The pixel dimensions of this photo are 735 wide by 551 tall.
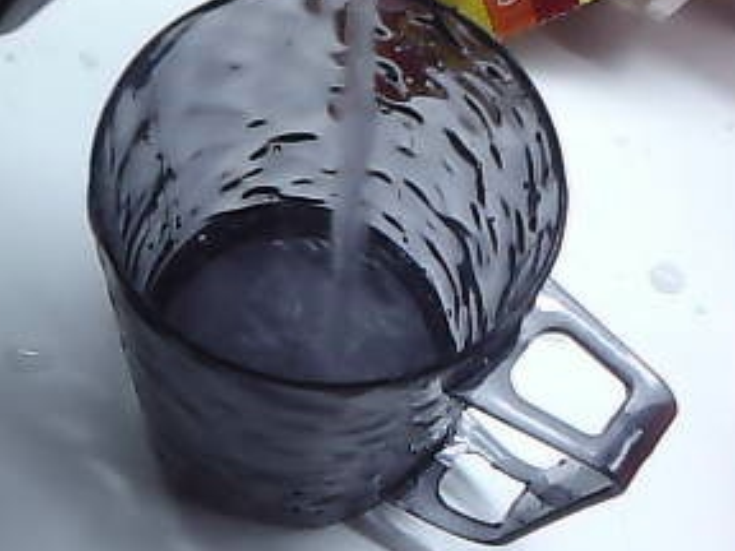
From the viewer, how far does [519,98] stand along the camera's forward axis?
0.649ft

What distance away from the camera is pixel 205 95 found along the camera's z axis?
0.218 metres

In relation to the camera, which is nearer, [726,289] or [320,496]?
[320,496]

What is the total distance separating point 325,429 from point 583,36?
0.177m

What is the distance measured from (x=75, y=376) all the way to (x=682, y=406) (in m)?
0.143

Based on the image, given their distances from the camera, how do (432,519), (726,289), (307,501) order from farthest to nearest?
(726,289), (432,519), (307,501)

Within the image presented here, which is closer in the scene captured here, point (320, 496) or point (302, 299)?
point (320, 496)

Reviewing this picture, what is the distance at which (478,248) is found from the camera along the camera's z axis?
0.772ft

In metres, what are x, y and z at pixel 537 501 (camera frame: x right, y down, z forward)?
(0.033, 0.044, 0.233)

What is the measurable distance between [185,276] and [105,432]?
0.133ft

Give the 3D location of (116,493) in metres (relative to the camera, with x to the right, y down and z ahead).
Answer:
(-0.057, 0.050, 0.258)

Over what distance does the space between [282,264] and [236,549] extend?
66mm

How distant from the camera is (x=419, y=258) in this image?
0.263 m

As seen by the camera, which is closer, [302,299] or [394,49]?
[394,49]

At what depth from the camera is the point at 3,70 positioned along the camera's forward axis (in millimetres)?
301

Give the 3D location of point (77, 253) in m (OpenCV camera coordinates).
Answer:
(-0.072, -0.005, 0.281)

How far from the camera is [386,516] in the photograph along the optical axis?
264 mm

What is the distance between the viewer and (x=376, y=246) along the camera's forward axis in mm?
268

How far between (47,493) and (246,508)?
47mm

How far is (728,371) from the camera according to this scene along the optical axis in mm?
289

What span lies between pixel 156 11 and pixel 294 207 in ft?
0.282

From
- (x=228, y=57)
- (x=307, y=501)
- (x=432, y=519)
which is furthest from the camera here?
(x=432, y=519)

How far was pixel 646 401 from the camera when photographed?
0.197m
